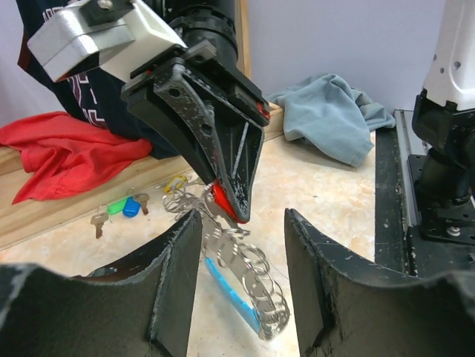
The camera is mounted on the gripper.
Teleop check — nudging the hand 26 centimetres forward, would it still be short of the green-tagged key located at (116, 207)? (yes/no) No
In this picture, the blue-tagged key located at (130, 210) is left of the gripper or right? Left.
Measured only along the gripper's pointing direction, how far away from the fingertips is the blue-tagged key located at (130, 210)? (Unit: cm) Around 16.0 centimetres to go.
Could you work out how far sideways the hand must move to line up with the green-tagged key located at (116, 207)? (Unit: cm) 19.4 centimetres to the left or so.
